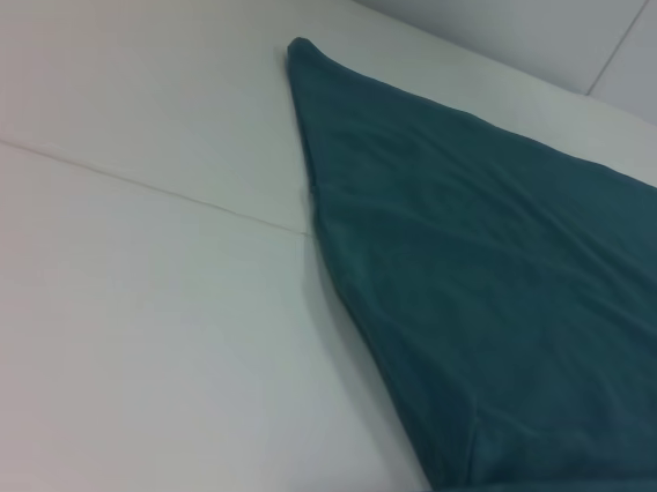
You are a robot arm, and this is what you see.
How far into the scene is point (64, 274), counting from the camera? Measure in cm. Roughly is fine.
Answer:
26 cm or so.
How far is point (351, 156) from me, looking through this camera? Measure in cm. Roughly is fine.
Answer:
45 cm, roughly.
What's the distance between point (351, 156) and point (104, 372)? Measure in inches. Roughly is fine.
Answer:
It's about 10 in.
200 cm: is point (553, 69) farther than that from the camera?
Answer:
no
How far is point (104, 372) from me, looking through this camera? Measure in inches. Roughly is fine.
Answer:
Point (104, 372) sits about 9 in away.
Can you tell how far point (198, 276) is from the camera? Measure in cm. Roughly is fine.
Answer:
29 cm.
